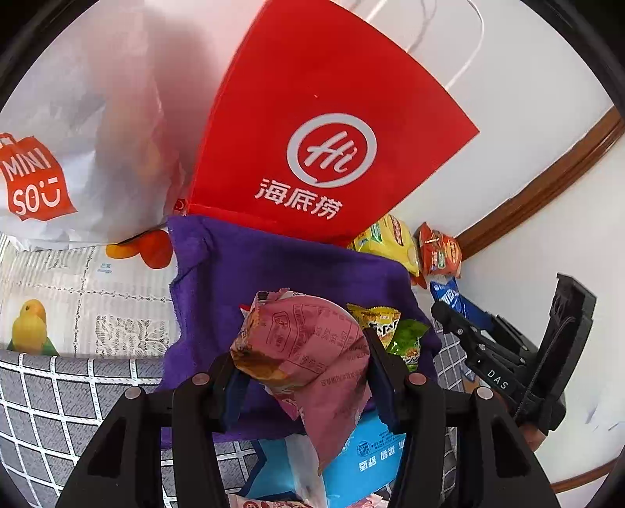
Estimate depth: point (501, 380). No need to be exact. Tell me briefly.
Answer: The depth is 5 inches.
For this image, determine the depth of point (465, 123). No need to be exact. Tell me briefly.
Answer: It's roughly 6 inches from the lens.
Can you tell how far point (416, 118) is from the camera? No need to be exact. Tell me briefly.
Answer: That's 7 inches.
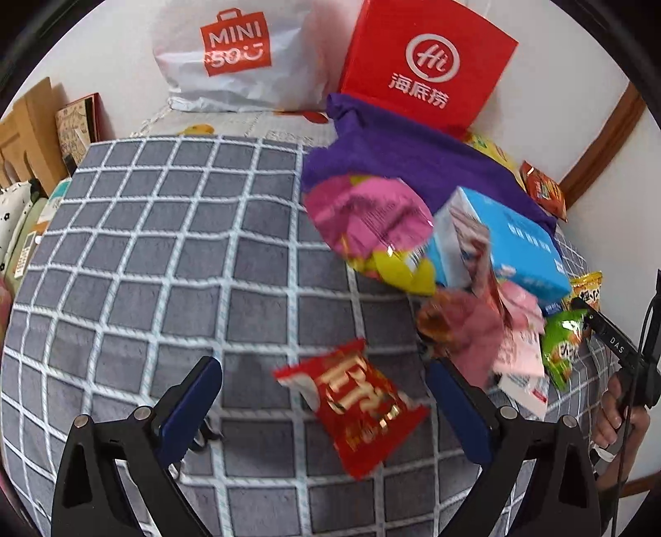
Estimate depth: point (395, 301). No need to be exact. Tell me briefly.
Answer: The depth is 7 inches.
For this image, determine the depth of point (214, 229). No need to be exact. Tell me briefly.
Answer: It's roughly 7 inches from the lens.
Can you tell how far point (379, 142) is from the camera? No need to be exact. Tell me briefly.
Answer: That's 12 inches.
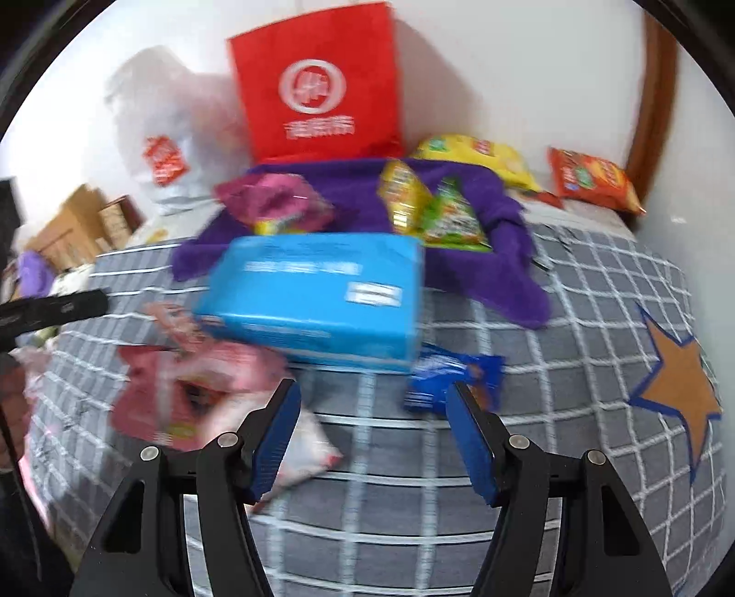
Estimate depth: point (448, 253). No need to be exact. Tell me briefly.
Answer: The depth is 8 inches.
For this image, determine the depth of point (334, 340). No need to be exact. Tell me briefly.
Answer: It's roughly 7 inches from the lens.
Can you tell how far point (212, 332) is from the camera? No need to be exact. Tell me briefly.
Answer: That's 7 inches.
